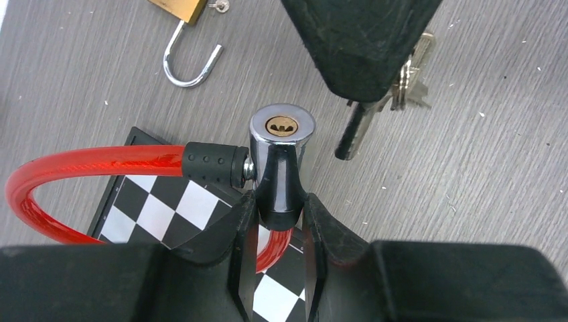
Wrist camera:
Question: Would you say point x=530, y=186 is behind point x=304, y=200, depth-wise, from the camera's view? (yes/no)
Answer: Yes

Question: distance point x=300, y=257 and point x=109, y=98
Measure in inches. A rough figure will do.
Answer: 11

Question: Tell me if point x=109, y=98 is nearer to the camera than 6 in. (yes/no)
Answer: No

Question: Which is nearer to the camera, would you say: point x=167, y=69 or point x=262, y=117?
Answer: point x=262, y=117

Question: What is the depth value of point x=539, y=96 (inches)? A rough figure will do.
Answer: 9

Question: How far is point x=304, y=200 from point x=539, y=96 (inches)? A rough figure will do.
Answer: 9

